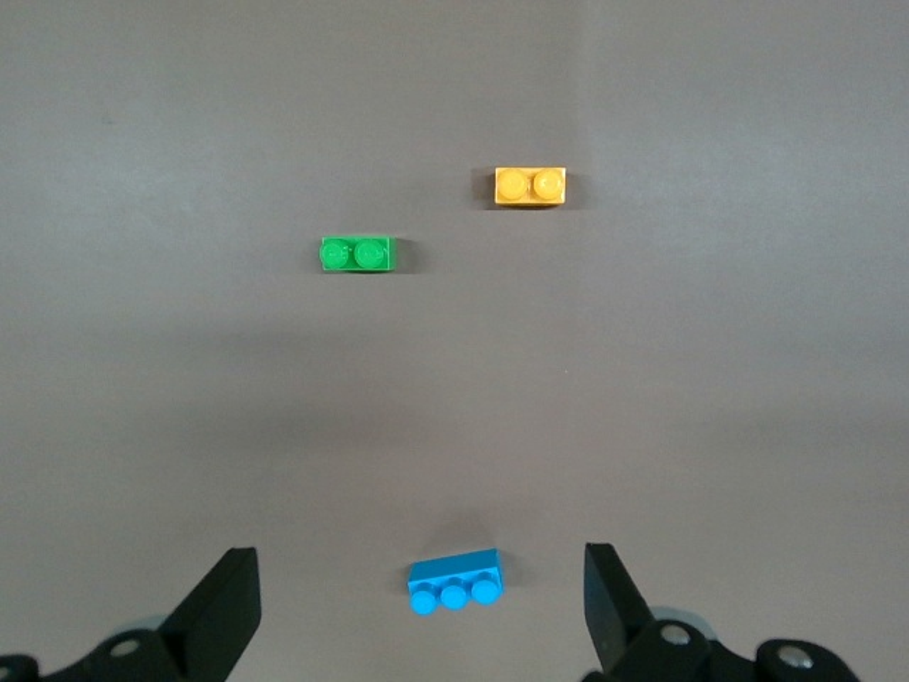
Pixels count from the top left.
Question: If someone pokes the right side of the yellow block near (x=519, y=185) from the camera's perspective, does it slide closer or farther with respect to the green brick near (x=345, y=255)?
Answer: Closer

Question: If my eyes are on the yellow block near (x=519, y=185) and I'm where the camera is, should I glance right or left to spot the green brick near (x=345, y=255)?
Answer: Left

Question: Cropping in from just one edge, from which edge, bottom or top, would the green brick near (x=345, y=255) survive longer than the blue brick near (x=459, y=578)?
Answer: Bottom

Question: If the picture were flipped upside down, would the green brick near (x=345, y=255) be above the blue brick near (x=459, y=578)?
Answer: No

